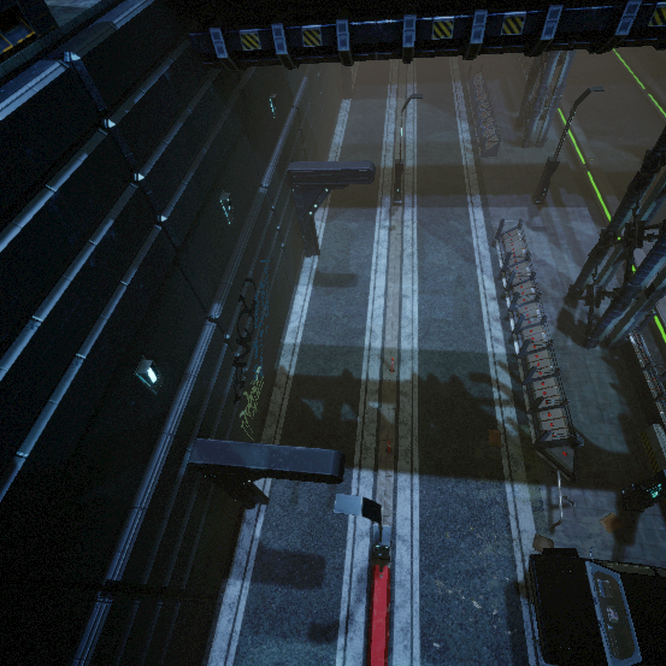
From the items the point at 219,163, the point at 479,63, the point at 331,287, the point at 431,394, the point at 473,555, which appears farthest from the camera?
the point at 479,63

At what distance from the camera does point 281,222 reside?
1557cm

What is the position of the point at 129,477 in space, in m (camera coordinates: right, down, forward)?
(-3.86, 2.74, 7.44)

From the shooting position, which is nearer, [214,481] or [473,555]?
[214,481]

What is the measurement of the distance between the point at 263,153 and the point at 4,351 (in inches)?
441

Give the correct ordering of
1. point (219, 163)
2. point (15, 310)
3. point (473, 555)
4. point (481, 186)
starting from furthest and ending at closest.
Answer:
point (481, 186) > point (473, 555) > point (219, 163) > point (15, 310)

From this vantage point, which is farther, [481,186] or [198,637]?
[481,186]

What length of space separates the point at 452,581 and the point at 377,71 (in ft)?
120

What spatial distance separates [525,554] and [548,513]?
1493 mm

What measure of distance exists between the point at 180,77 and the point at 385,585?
13366 mm

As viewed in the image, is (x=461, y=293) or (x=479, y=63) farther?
(x=479, y=63)

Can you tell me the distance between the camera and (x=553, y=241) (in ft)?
62.0

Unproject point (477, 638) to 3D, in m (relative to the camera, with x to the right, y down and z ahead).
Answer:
(3.93, 8.29, 10.47)

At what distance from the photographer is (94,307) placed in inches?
240

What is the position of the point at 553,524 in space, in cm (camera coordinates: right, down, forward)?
(678, 587, 1177)

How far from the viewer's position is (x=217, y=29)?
799cm

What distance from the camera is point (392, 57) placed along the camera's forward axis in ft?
27.4

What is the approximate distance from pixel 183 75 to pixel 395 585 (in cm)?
1423

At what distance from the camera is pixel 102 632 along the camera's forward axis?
663 centimetres

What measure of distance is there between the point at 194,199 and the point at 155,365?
3888 millimetres

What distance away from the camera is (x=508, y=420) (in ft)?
45.5

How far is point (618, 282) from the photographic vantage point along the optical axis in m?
17.0

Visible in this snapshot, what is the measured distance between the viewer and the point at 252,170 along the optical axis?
12.8 metres
